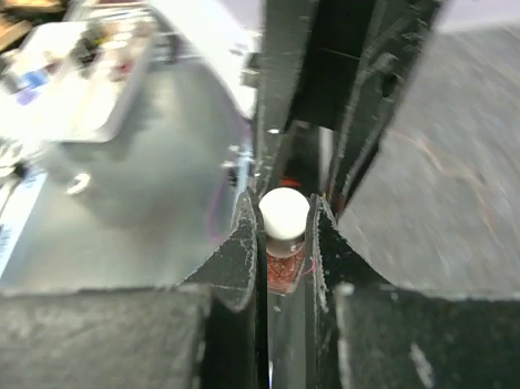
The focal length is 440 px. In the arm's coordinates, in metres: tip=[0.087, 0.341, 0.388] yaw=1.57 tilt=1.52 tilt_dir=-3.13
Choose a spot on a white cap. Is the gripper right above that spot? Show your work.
White cap: pixel (284, 207)
Going straight down, the gripper lands at: (361, 386)
Offset right in the picture ≈ 0.002 m
Offset up in the picture ≈ -0.010 m (measured in the arm's xy plane; from this camera angle, the point appears above the landing spot)
Picture right, in the arm's axes = (cos(yaw), sin(yaw)) = (cos(1.57), sin(1.57)) = (0.001, 1.000)
Picture up, in the arm's axes = (-sin(yaw), cos(yaw)) = (-1.000, 0.001)
Move = offset right * picture right + offset up * picture up = 0.002 * (0.001, 1.000) + (-0.010) * (-1.000, 0.001) = (0.010, 0.002) m
New position = tip + move = (0.087, 0.341) + (0.010, 0.002) = (0.097, 0.343) m
Length of the move = sqrt(0.010^2 + 0.002^2) = 0.010 m
Lined up (within 0.02 m)? 0.010 < 0.02, so yes
